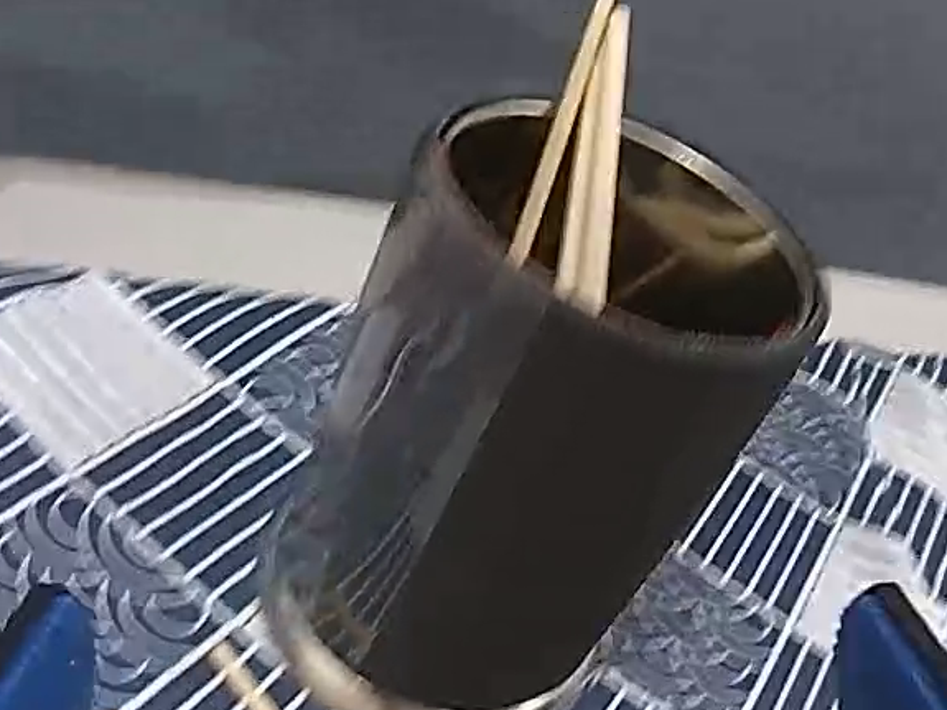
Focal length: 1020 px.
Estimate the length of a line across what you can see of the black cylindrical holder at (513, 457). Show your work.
Real size: about 19.4 cm
Opposite edges: (315, 693), (684, 146)
Apparent size = sqrt((684 - 315)^2 + (693 - 146)^2) = 660 px
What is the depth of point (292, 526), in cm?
30.8
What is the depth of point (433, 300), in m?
0.221
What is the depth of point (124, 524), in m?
0.315
